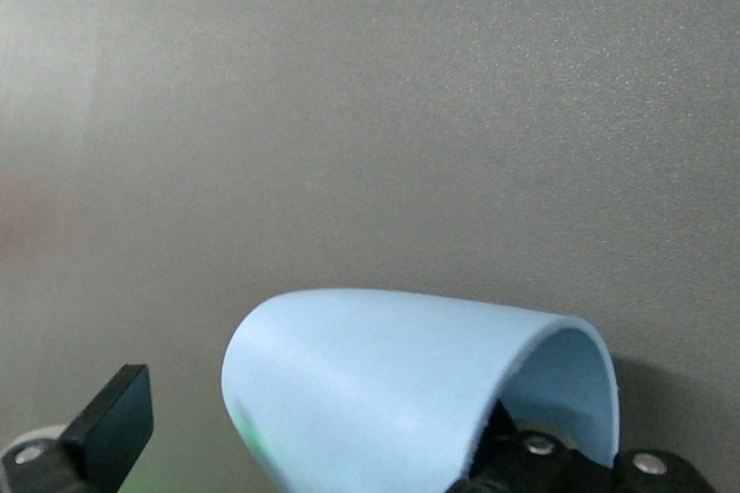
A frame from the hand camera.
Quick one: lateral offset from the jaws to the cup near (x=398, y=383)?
Right 2.4 cm
